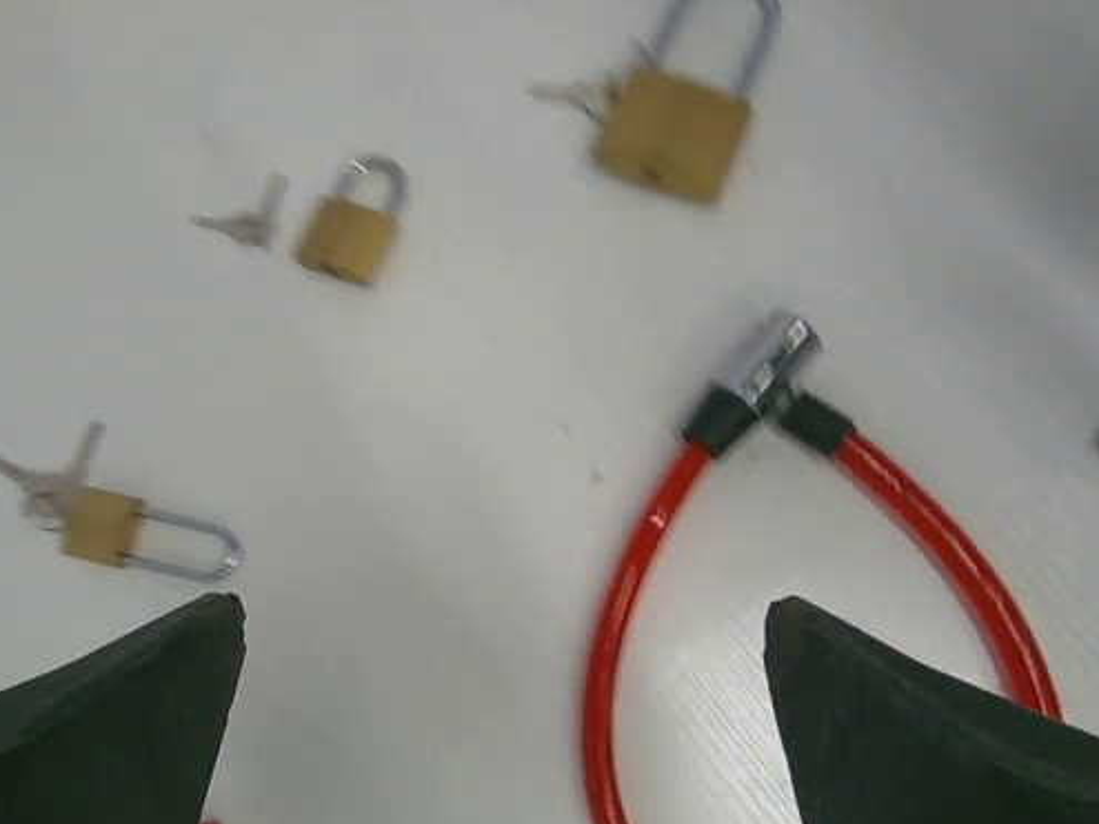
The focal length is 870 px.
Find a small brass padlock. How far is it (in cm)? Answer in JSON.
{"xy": [676, 129], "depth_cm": 35.7}
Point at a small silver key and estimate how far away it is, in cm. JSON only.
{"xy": [251, 227], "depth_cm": 38.7}
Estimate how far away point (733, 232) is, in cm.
36.1
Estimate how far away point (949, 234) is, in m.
0.350
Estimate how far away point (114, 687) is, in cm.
10.2
